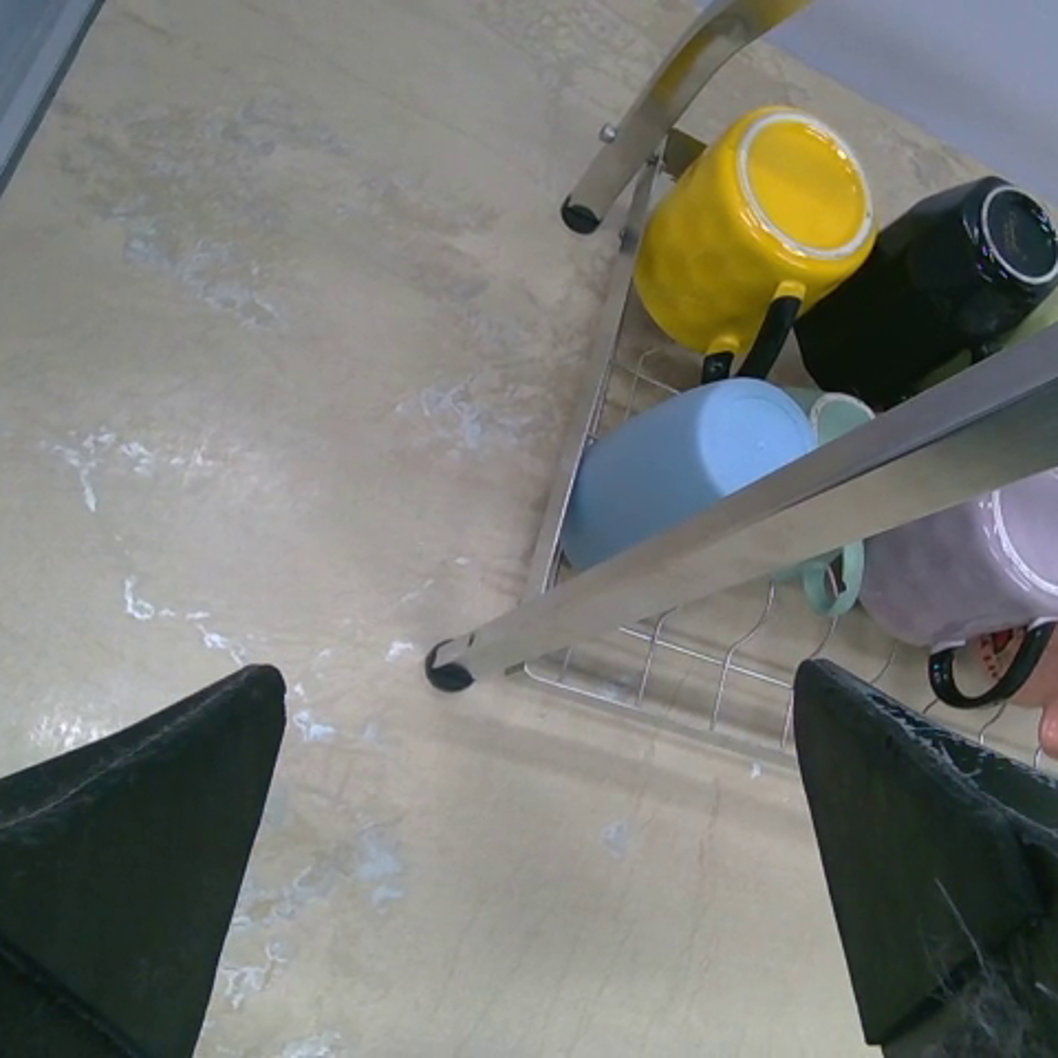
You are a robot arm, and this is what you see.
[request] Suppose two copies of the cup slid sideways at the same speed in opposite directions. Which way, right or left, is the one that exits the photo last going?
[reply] left
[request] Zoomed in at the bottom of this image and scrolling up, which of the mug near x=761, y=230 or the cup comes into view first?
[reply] the cup
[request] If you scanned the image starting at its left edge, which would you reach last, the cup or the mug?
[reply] the cup
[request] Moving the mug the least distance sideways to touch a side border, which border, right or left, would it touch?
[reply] right
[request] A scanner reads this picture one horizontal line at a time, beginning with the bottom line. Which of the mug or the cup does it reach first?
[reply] the cup
